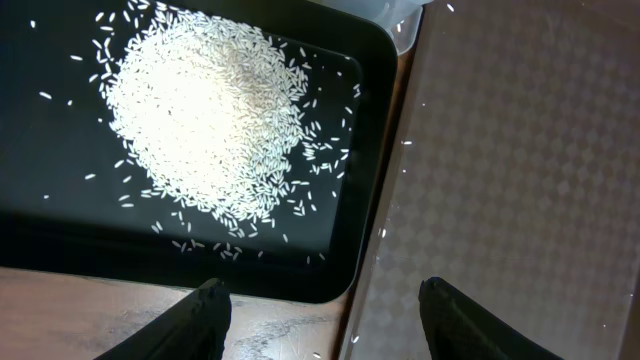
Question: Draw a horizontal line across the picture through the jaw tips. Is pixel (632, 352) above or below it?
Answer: In the picture, pixel (632, 352) is below the jaw tips.

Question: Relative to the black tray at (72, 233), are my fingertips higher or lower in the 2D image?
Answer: In the 2D image, the fingertips appear lower than the black tray at (72, 233).

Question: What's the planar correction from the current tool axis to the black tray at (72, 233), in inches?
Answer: It's 6.6 in left and 2.1 in down.

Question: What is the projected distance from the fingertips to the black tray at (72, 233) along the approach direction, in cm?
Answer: About 10.6 cm along the axis.

